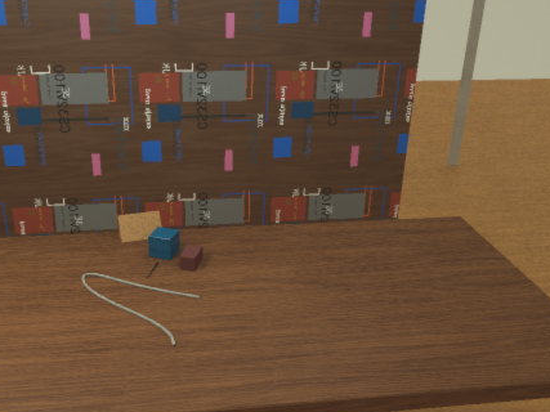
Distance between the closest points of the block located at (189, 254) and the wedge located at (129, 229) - 0.102 meters
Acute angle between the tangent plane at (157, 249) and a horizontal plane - 90°
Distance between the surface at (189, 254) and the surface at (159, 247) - 0.069 meters
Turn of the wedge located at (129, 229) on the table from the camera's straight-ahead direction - 67°
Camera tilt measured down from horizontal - 23°
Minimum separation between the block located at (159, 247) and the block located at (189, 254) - 0.025 meters
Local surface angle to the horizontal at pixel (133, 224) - 53°
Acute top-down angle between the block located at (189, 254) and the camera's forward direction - 9°
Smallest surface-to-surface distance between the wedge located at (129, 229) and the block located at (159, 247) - 0.041 meters
